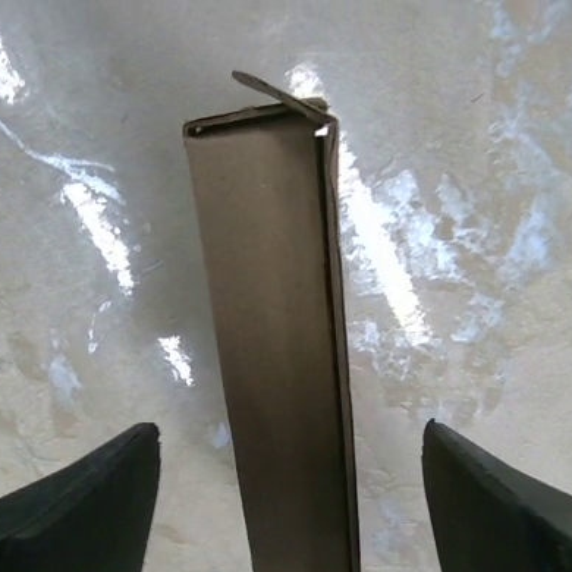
The forward distance from the fingertips along the gripper's axis to the box @ x=261, y=162 is 1.1 centimeters.
I need to move sideways to line up with the box @ x=261, y=162, and the move is 0.4 centimeters to the left.
